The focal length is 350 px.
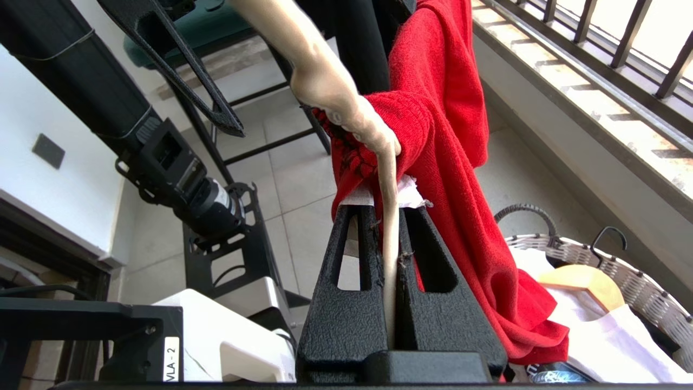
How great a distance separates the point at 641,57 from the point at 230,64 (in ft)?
4.470

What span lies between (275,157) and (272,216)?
0.290 metres

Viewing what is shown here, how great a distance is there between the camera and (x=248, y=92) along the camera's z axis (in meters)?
1.566

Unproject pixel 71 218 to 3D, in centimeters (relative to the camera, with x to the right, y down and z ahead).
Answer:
(-94.9, 8.3, 119.2)

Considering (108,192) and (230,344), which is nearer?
(230,344)

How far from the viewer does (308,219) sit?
3.995ft

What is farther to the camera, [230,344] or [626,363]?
[626,363]

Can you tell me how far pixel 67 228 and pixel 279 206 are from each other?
697mm

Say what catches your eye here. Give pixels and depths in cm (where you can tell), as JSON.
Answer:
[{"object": "wooden hanger", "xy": [579, 279]}, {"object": "basket", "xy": [611, 266], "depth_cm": 58.3}]

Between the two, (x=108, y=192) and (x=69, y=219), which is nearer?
(x=69, y=219)

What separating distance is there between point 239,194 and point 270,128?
94.7 centimetres

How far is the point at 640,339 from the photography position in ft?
1.627

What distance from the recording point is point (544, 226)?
0.989 meters

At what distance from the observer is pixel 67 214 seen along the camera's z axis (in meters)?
1.183

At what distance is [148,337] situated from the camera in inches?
10.52

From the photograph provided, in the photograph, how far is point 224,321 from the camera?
0.350 meters

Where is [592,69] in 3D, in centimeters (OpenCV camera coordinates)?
(61.2, -31.5, 88.1)

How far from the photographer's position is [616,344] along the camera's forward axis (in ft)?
1.672
